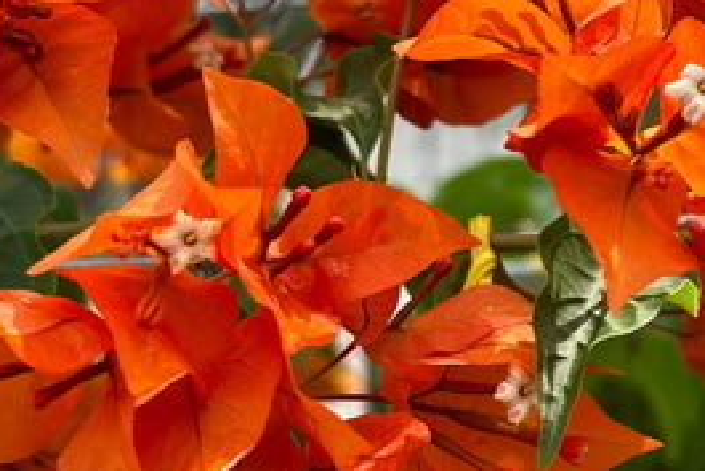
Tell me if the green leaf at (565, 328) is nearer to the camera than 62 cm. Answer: yes
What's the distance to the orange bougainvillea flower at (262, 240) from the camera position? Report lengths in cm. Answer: 50.8 cm
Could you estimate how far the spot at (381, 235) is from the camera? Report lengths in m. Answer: 0.513 m
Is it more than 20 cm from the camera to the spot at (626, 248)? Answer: yes
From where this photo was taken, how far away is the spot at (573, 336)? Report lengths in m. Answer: 0.488 m
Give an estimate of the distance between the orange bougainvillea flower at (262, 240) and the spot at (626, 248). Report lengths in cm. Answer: 7.3 cm
